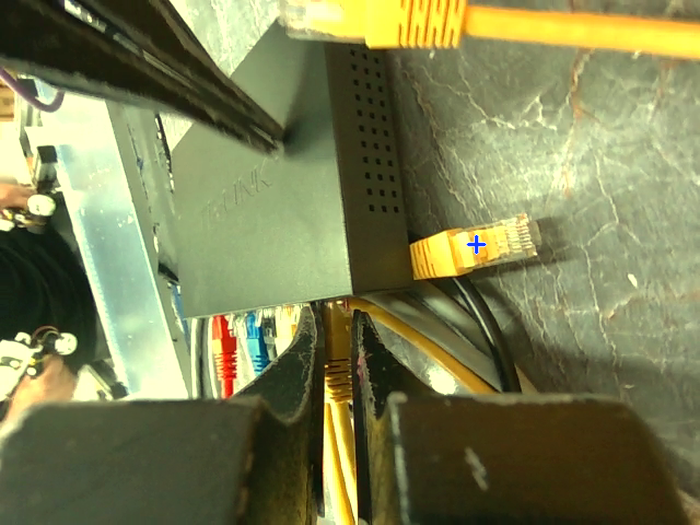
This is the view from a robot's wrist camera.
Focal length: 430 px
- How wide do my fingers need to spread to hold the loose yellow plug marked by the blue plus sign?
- approximately 1.2 centimeters
